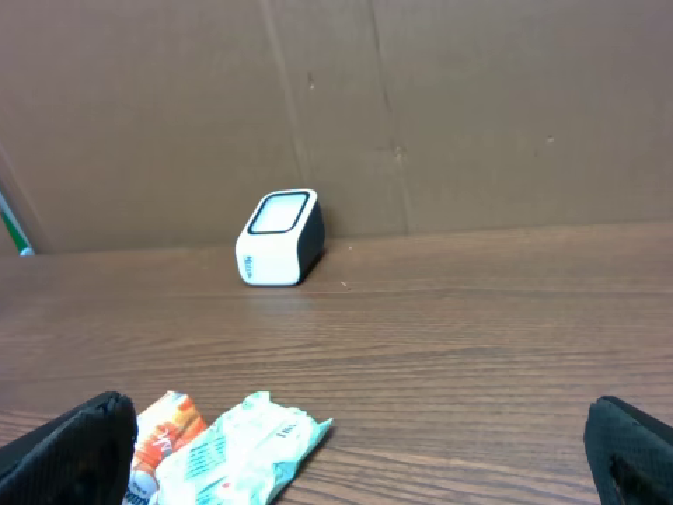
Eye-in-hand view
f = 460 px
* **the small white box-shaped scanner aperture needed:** 0.113 m
